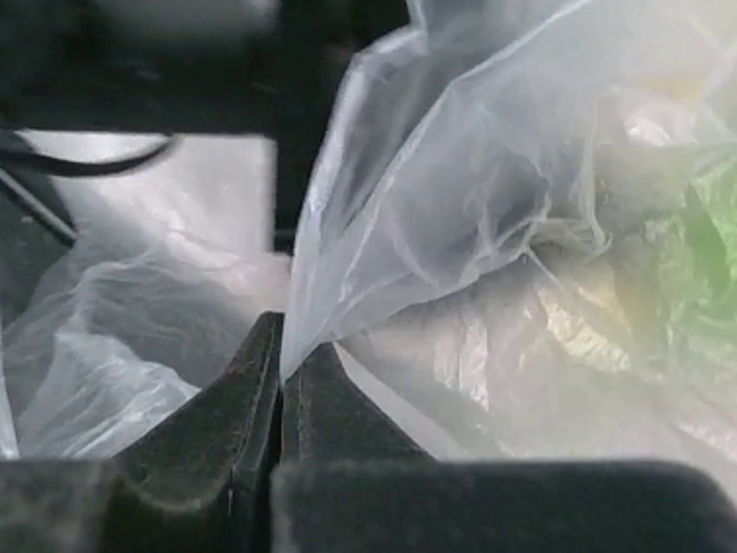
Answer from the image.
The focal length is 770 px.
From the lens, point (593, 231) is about 10.5 inches away.
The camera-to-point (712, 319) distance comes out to 9.9 inches.
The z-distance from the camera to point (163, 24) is 5.7 inches.
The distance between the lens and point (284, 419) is 3.8 inches.
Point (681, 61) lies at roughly 9.9 inches from the camera.
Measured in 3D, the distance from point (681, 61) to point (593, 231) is 2.4 inches.
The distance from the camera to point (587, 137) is 10.1 inches.
